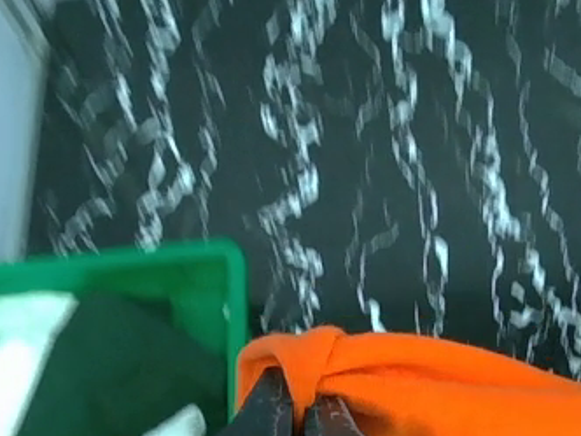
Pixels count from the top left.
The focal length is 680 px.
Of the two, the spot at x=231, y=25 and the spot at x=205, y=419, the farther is the spot at x=231, y=25.
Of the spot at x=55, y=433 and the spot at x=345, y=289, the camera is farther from the spot at x=345, y=289.
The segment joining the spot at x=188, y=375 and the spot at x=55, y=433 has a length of 9.5 centimeters.
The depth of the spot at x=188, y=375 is 46.9 centimeters.
